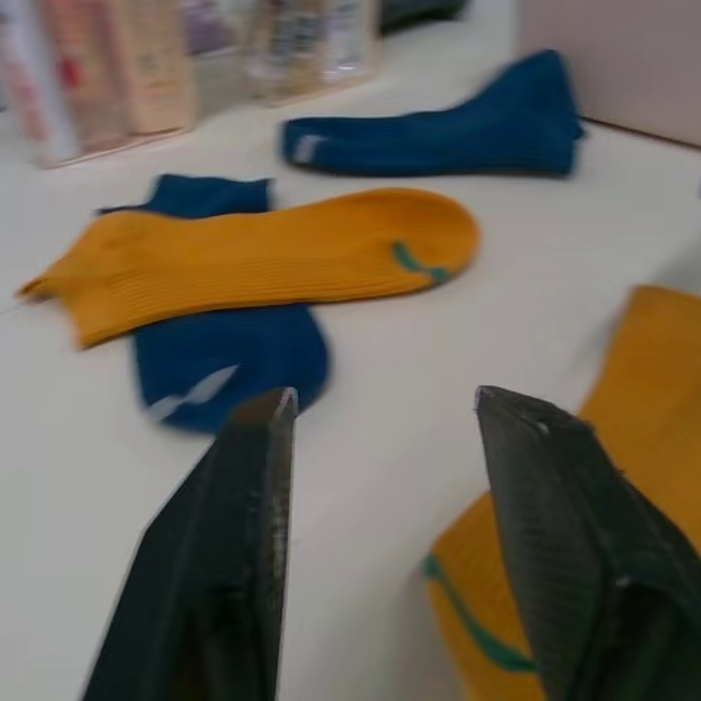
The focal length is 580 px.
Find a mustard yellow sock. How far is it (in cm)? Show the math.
Position in the image: (139, 269)
Endpoints: (21, 292), (470, 217)
Span in pixels = sqrt((470 - 21)^2 + (292 - 217)^2) = 455 px
Physical span: about 22.8 cm
Depth = focal length * physical span / span in pixels = 580 * 22.8 / 455 = 29.1 cm
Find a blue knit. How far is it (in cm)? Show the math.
Position in the image: (522, 95)
Endpoints: (341, 172), (576, 107)
Span in pixels = sqrt((576 - 341)^2 + (172 - 107)^2) = 244 px
Physical span: about 16.0 cm
Depth = focal length * physical span / span in pixels = 580 * 16.0 / 244 = 38.0 cm
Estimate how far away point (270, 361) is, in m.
0.236
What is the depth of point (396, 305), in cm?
27.6
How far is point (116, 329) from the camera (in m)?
0.266
